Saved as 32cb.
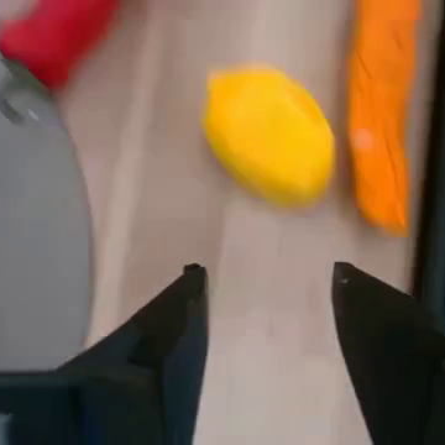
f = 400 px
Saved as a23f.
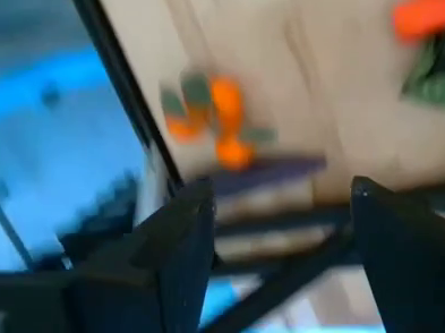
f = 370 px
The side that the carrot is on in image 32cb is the right.
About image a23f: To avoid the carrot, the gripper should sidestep left.
